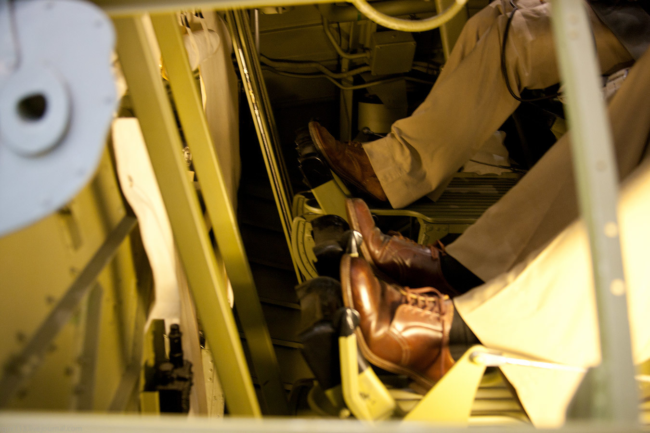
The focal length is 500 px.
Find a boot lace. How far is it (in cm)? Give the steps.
Pixel: (424, 299)
Edge pixels: (399, 291), (444, 304)
Apparent size = √((444 - 399)² + (304 - 291)²) = 47 px
True size ≈ 7.8 cm
Distance from the camera = focal length · true size / apparent size = 500 · 7.8 / 47 = 83.0 cm
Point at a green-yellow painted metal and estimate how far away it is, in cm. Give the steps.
Pixel: (219, 211)
Edge pixels: (161, 17), (280, 413)
Apparent size = √((280 - 161)² + (413 - 17)²) = 413 px
True size ≈ 79.7 cm
Distance from the camera = focal length · true size / apparent size = 500 · 79.7 / 413 = 96.5 cm
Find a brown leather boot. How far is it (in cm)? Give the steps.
Pixel: (399, 323)
Edge pixels: (341, 262), (446, 371)
Apparent size = √((446 - 341)² + (371 - 262)²) = 151 px
True size ≈ 24.5 cm
Distance from the camera = focal length · true size / apparent size = 500 · 24.5 / 151 = 81.1 cm
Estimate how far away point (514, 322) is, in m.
0.77
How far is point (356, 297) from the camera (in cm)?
79.5
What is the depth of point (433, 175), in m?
1.40
